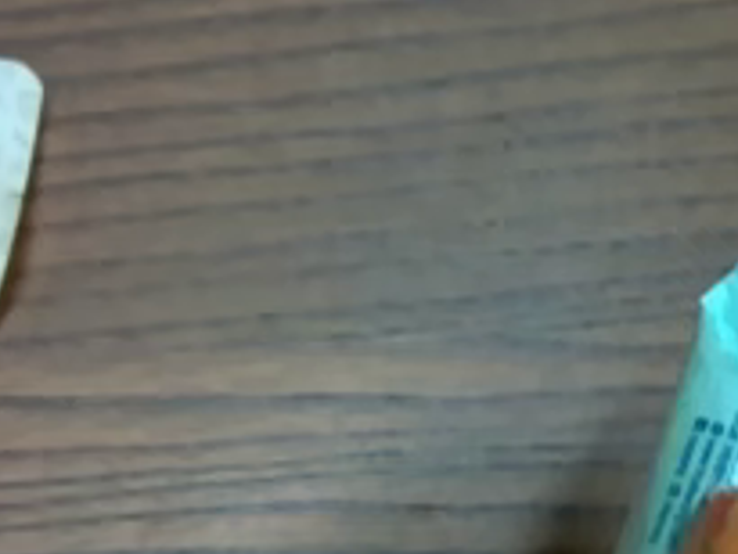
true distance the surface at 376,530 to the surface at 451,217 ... 6.7 cm.
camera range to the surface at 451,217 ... 25.2 cm.
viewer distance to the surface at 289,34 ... 26.4 cm.
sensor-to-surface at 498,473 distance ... 23.8 cm.
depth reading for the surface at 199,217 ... 25.3 cm.
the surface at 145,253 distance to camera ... 25.2 cm.
